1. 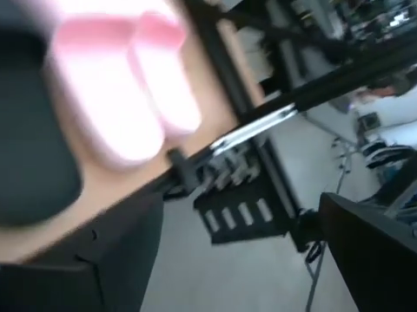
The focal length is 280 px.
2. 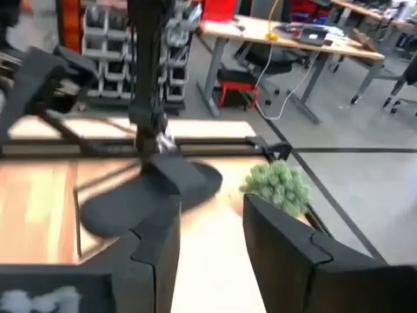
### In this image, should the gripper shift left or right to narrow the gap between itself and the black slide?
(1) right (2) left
2

